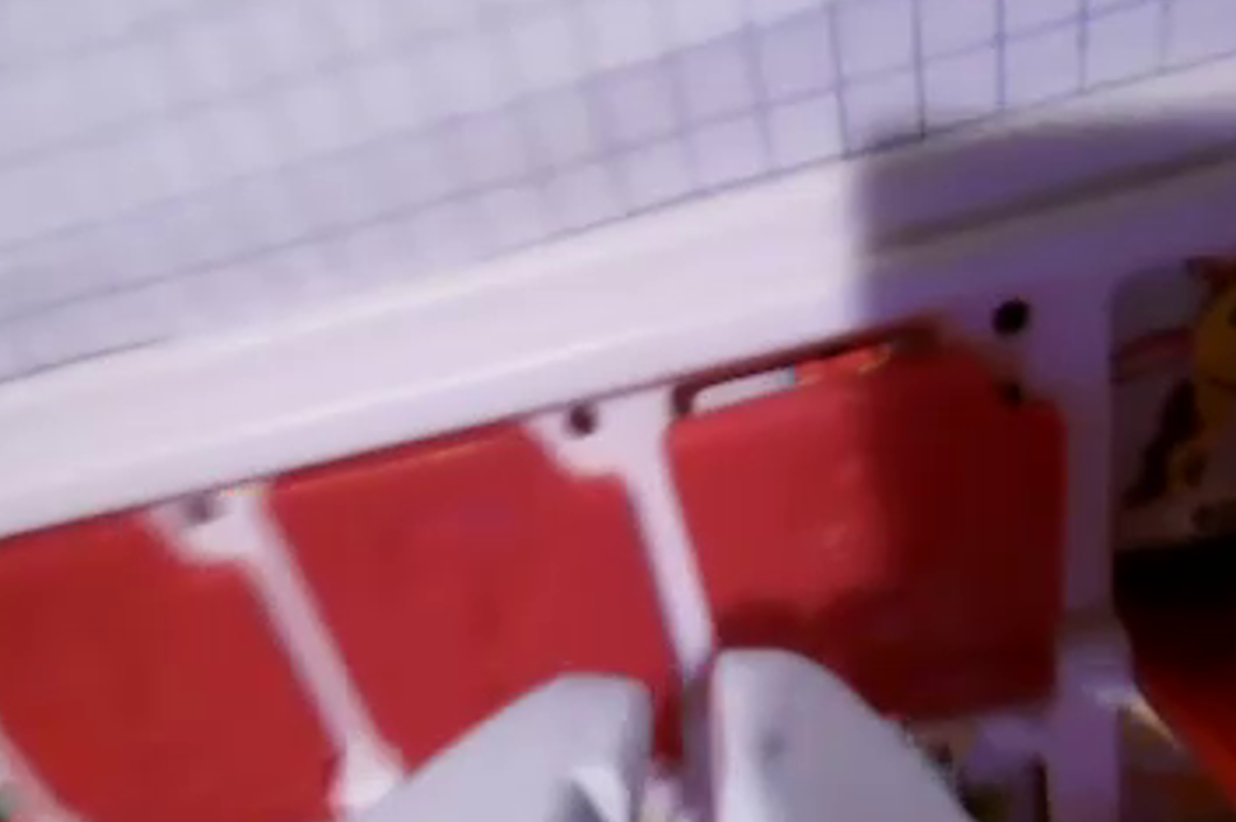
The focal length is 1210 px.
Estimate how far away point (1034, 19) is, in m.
0.07
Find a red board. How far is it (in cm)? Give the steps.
Pixel: (877, 505)
Edge pixels: (710, 590), (1063, 502)
Size in pixels = sqrt((1063 - 710)**2 + (590 - 502)**2) = 364 px
Actual size ~ 2.7 cm
Depth = focal length * actual size / size in pixels = 1210 * 2.7 / 364 = 9.0 cm
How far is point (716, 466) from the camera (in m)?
0.09
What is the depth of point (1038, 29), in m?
0.07
